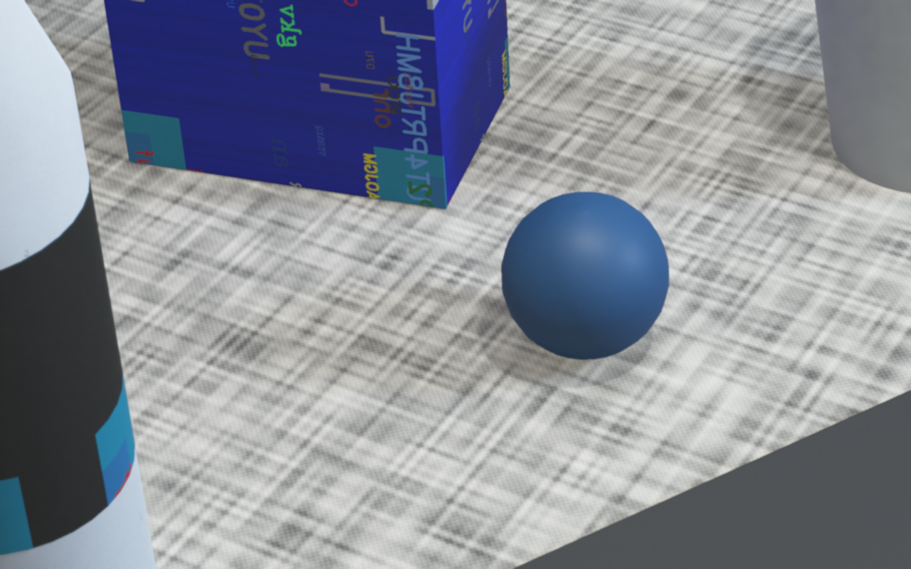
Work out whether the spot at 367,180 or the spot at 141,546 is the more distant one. spot at 367,180
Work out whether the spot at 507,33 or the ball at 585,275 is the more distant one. spot at 507,33
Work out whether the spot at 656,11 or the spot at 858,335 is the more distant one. spot at 656,11
